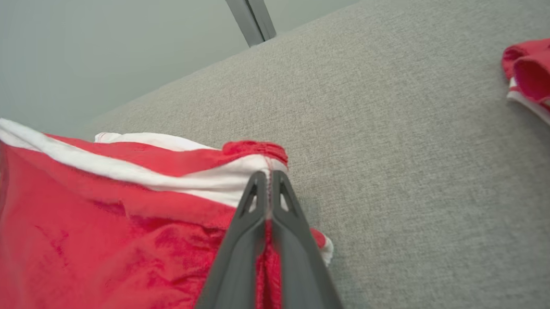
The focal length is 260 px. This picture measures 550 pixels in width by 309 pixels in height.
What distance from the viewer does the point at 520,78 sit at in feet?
0.418

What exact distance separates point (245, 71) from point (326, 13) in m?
0.373

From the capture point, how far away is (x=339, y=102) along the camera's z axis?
191 millimetres

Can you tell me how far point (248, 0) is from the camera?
1.803 ft

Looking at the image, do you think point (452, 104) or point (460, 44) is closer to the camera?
point (452, 104)

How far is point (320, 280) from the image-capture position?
6.0 centimetres

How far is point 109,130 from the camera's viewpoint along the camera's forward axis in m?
0.325

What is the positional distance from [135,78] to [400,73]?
679 mm

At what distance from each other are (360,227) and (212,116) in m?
0.168

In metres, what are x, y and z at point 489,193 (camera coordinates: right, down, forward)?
(0.099, 0.018, 0.121)

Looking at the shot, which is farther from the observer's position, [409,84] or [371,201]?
[409,84]

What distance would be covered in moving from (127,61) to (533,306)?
0.770m

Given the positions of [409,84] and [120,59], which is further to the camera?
[120,59]

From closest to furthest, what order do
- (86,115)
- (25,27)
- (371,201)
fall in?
(371,201) → (25,27) → (86,115)

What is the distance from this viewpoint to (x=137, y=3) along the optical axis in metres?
0.530

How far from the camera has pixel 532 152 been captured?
0.409 ft

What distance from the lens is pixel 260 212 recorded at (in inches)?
3.18

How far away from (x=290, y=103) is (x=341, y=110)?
0.146 feet

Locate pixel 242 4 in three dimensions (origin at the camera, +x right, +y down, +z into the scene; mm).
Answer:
(-68, -321, 547)

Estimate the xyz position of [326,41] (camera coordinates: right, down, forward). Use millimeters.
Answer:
(51, -112, 258)

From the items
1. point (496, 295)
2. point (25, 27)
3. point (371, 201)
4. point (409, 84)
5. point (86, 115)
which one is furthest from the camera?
point (86, 115)

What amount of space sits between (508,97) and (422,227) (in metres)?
0.085

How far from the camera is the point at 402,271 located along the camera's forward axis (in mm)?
116
